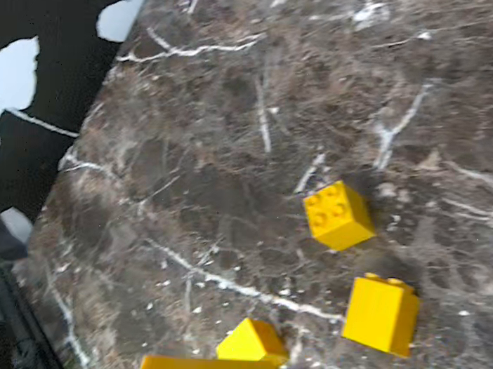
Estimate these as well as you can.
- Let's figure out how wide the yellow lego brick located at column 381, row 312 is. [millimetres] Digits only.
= 43
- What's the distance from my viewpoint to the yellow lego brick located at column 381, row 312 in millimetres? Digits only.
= 302
